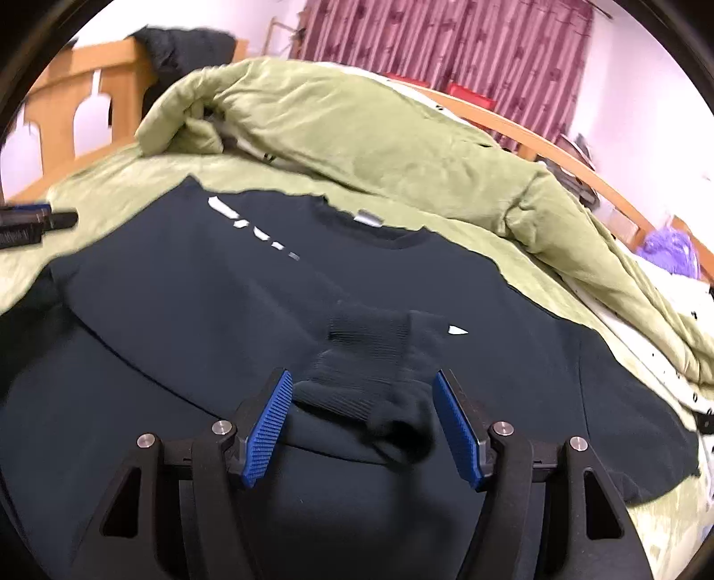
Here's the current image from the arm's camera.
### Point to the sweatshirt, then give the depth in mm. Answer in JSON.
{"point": [201, 290], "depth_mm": 194}

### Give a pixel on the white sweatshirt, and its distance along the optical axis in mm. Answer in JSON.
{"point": null, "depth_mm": null}

